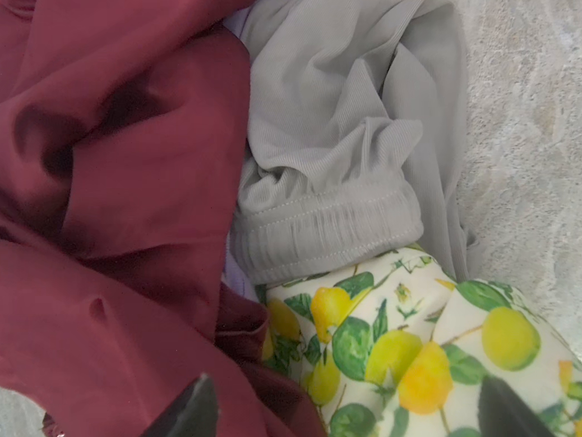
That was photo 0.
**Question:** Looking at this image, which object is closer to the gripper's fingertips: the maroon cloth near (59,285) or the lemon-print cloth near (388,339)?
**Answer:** the lemon-print cloth

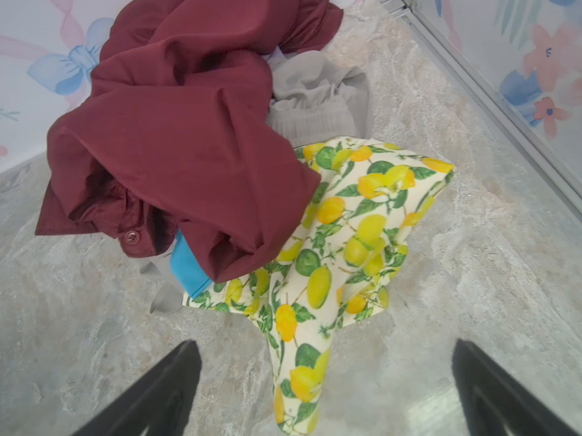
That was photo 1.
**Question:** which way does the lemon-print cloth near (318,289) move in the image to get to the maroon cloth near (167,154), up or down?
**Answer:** up

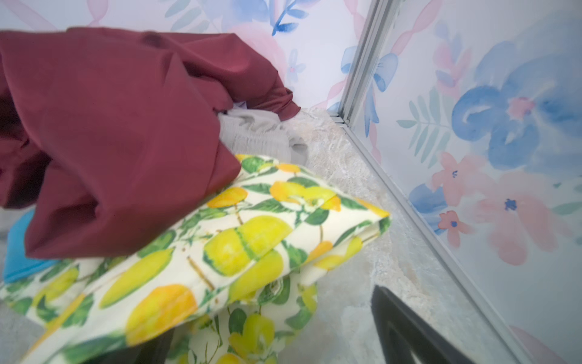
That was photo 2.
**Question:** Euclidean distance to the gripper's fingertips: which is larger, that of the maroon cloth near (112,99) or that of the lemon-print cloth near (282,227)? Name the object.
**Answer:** the maroon cloth

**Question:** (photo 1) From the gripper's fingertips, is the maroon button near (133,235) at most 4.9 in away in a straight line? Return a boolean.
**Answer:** false

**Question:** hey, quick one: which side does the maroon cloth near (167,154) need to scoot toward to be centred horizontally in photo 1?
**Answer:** right

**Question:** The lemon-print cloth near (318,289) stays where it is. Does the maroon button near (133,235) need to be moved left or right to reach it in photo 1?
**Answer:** right

